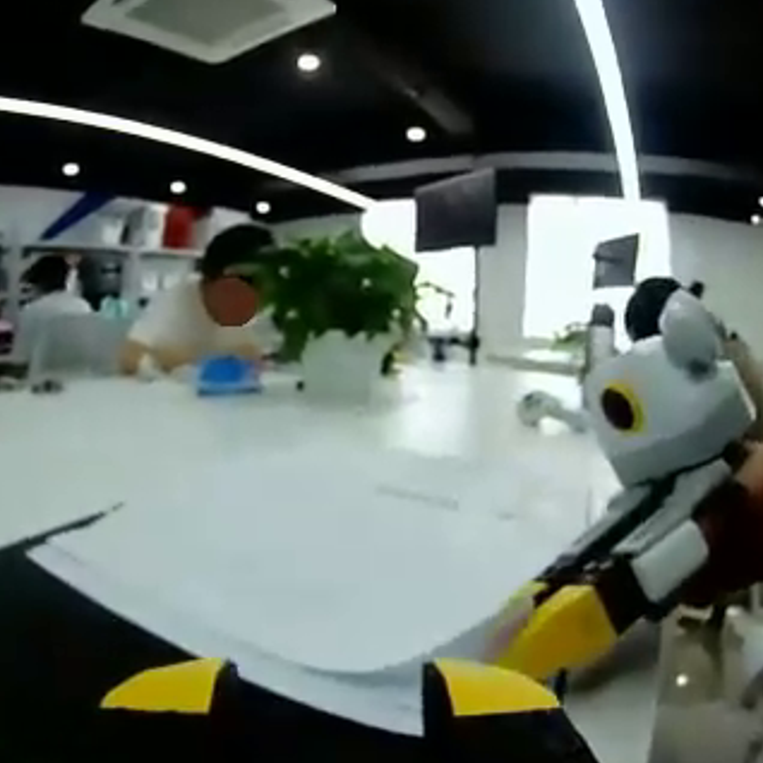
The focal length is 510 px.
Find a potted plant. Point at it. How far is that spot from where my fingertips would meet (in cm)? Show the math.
Where the fingertips would meet: at (311, 647), depth ≈ 12.4 cm
Potted plant: at (337, 296), depth ≈ 80.6 cm
Forward = object depth - fingertip depth = 80.6 - 12.4 = 68.2 cm
Right of the fingertips ≈ 2.8 cm
Down from the fingertips ≈ -30.5 cm
Straight-line distance = √(forward² + right² + down²) = √(68.2² + 2.8² + (-30.5)²) = 74.8 cm
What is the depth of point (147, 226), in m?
4.90
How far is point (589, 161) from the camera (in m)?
4.04
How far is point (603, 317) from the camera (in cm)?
96.3
